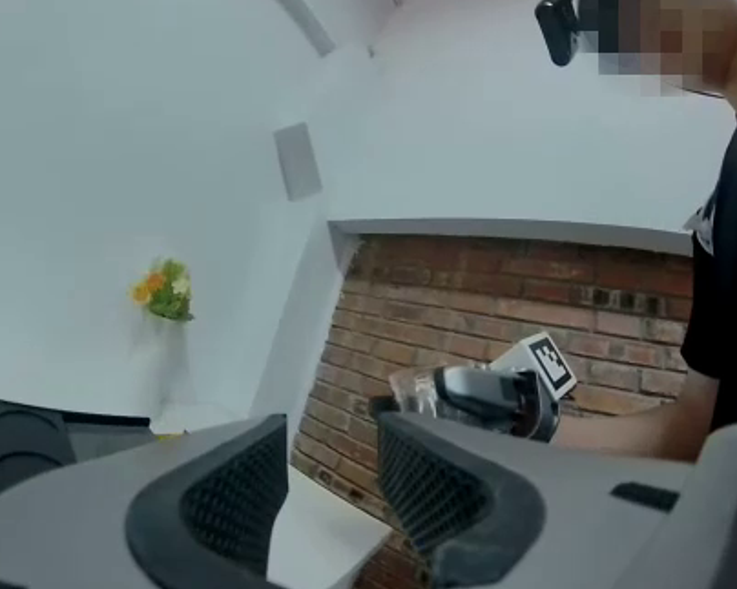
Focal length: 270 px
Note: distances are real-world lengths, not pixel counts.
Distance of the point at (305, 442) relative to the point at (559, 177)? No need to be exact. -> 0.98 m
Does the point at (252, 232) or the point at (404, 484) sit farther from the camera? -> the point at (252, 232)
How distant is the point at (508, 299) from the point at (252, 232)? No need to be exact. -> 0.72 m
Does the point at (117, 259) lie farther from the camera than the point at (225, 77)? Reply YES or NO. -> NO
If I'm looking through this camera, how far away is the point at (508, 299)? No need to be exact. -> 0.66 m
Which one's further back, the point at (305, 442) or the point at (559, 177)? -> the point at (305, 442)
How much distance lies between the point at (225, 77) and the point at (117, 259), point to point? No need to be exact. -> 0.57 m
